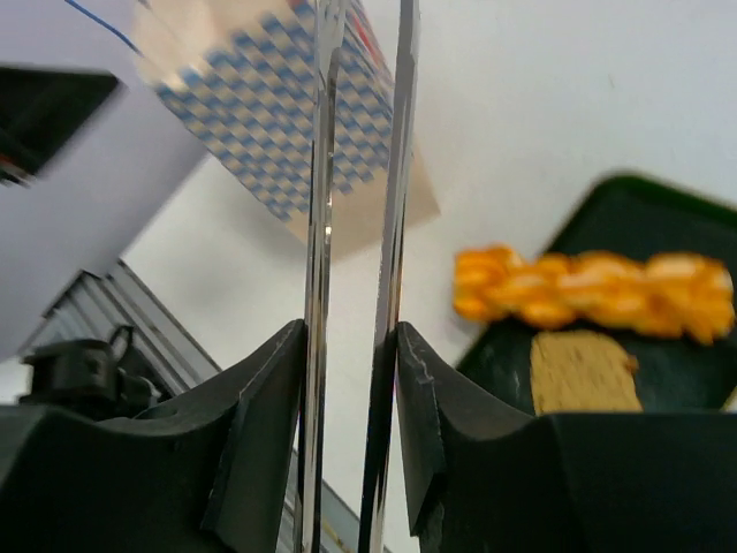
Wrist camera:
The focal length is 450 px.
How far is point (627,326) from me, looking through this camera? 39 centimetres
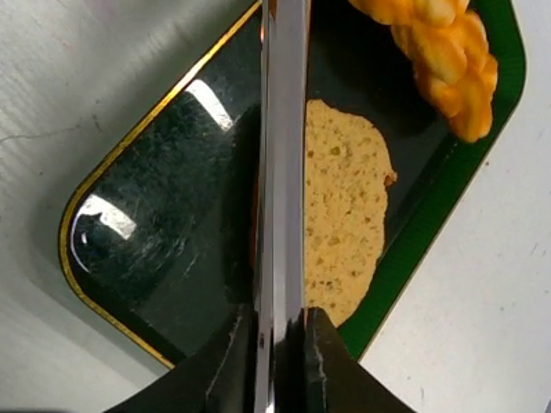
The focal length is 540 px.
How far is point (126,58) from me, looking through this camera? 22 centimetres
